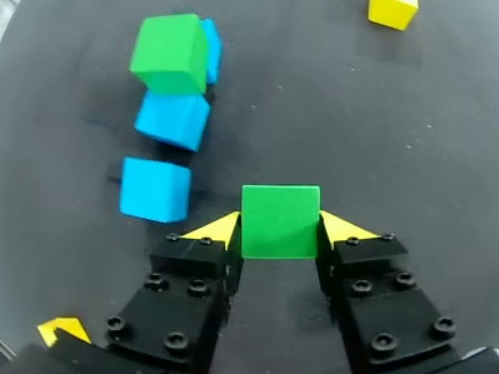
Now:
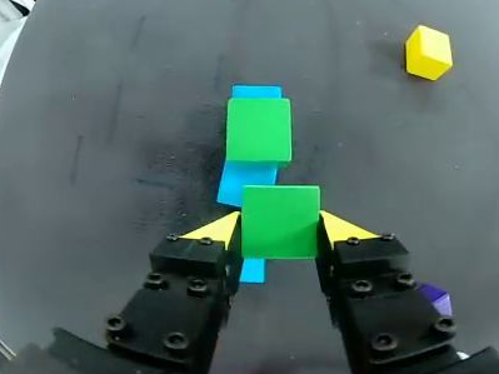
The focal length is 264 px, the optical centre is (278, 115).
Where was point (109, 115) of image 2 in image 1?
[78, 66]
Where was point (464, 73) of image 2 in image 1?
[441, 27]
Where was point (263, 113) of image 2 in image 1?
[179, 34]
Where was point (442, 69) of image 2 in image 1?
[407, 14]
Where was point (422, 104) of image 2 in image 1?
[386, 53]
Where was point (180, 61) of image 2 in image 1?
[143, 15]
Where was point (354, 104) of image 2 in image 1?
[305, 48]
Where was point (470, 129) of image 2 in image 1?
[448, 85]
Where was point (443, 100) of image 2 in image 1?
[413, 51]
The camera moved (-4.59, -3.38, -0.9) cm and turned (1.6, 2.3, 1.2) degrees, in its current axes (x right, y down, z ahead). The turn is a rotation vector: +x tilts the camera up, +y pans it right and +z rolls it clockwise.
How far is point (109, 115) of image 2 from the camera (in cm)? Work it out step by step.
Match in image 1: (78, 66)
Lens distortion: too large to triangulate
Depth ≈ 18.1 cm
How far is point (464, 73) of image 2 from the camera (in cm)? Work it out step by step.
Match in image 1: (441, 27)
Lens distortion: too large to triangulate
Depth ≈ 20.7 cm
